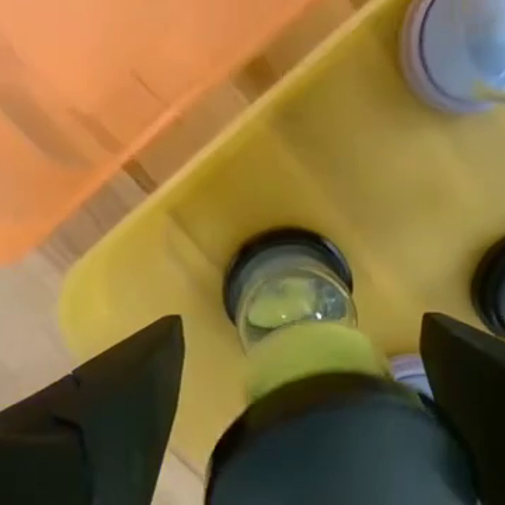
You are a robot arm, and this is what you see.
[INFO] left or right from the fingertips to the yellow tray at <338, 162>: Right
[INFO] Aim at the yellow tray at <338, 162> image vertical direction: Up
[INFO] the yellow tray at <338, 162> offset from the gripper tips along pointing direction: 6.3 cm
